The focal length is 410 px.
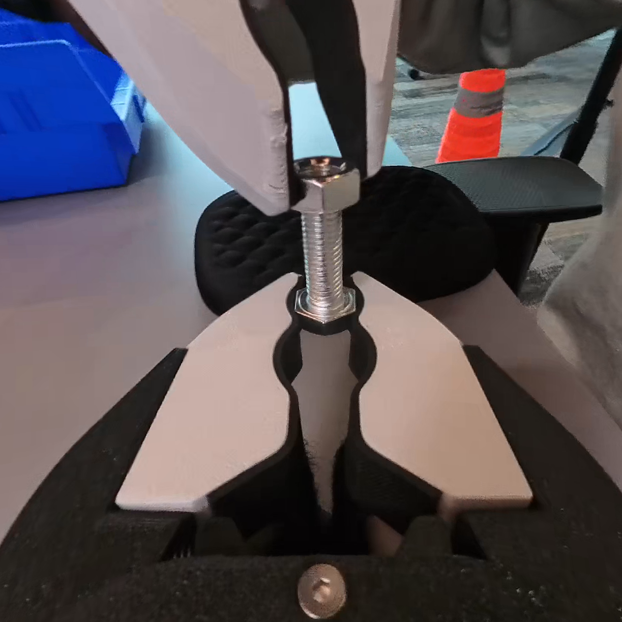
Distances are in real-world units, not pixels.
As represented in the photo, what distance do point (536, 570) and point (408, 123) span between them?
2.213 metres

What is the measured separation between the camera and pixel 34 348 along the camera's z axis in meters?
0.222

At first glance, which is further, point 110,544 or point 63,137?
point 63,137

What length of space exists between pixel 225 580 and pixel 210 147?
6.8 cm

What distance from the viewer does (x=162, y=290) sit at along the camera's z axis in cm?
24.9

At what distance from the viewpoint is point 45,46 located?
24.7 cm

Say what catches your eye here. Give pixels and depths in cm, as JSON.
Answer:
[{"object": "quilted black cushion", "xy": [416, 235], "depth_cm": 24.0}, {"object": "bolt", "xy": [322, 240], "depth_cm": 9.7}, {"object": "flat hexagonal nut", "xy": [326, 304], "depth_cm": 10.7}, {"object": "orange cone", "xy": [472, 119], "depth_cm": 104.9}]

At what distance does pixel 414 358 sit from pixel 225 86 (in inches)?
2.56

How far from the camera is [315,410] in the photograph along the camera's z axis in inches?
7.43

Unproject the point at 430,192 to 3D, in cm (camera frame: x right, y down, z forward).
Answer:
(8.1, -7.9, 27.1)

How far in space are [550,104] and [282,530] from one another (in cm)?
259.1

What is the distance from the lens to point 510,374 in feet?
0.644

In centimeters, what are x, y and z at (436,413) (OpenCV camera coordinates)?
(2.4, 1.9, 7.7)

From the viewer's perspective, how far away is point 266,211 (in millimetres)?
87

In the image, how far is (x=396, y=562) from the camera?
2.06 inches

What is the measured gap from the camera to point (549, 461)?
6.8 cm

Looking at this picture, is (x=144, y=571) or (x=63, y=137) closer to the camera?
(x=144, y=571)
